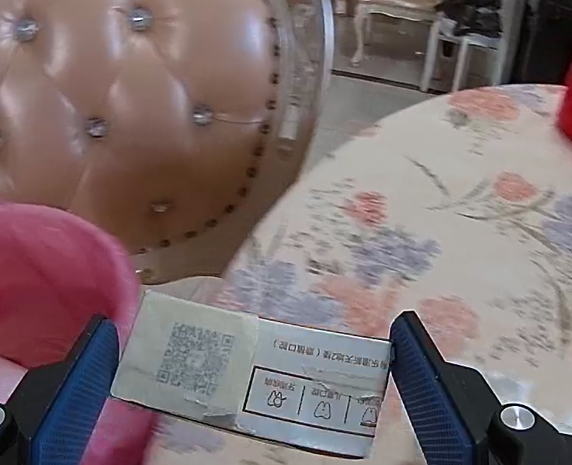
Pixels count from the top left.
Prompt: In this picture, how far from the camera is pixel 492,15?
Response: about 200.4 centimeters

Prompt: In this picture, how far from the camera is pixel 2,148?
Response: about 46.4 centimeters

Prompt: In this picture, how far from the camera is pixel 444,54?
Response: about 239.4 centimeters

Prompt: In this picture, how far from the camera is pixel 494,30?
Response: about 203.1 centimeters

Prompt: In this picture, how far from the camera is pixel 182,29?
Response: about 46.0 centimeters

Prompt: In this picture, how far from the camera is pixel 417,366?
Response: about 9.8 centimeters

